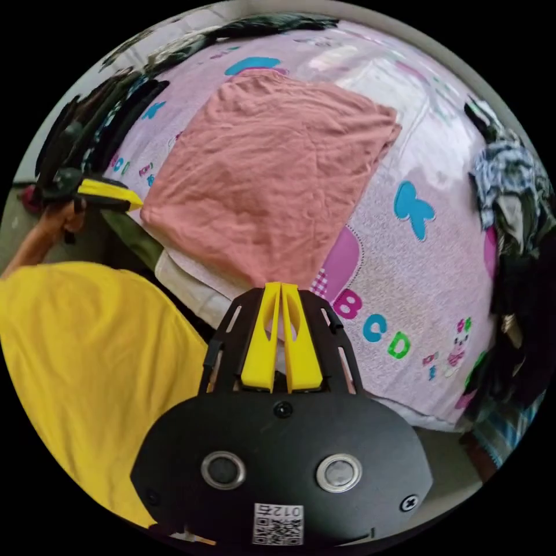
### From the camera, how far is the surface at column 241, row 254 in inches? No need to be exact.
9 inches

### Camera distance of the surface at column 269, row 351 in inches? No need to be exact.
3 inches

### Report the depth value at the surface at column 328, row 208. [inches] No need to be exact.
8 inches

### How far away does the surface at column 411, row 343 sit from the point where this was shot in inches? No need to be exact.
9 inches

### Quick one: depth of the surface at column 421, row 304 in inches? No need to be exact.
8 inches

